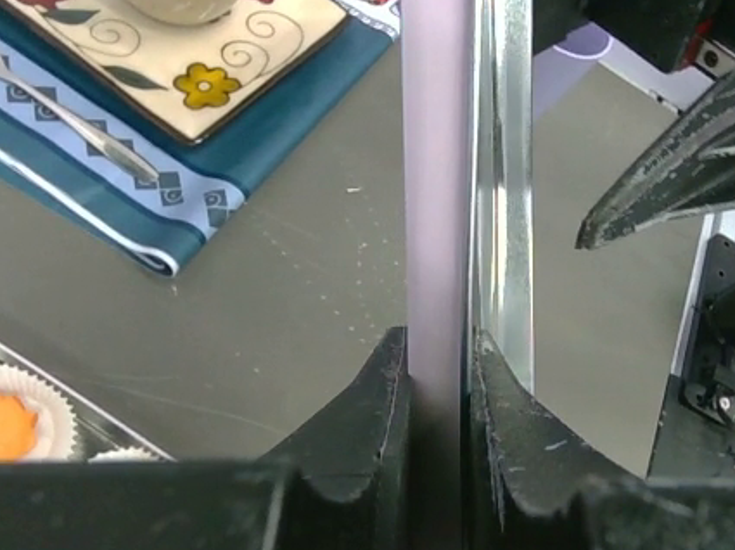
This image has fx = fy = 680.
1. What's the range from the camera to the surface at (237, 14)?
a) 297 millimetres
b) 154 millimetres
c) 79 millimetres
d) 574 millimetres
d
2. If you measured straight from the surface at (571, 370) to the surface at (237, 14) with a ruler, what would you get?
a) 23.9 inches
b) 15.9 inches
b
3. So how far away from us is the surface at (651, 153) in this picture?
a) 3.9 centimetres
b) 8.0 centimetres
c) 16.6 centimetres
c
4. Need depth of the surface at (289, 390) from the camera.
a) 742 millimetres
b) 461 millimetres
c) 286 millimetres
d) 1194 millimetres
b
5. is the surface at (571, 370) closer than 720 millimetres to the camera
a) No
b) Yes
b
